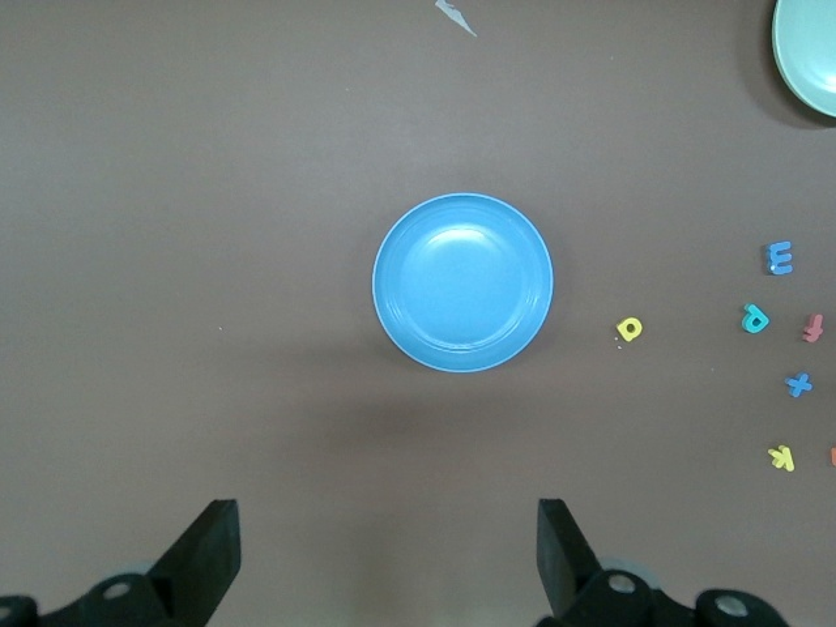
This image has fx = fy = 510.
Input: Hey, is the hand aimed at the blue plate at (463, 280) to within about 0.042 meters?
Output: nope
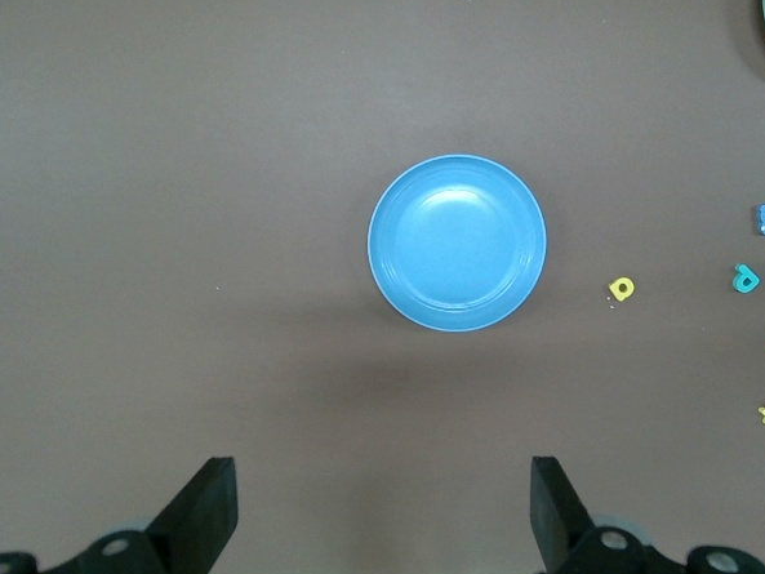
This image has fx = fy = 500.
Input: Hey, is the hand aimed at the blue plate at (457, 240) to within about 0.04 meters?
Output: nope
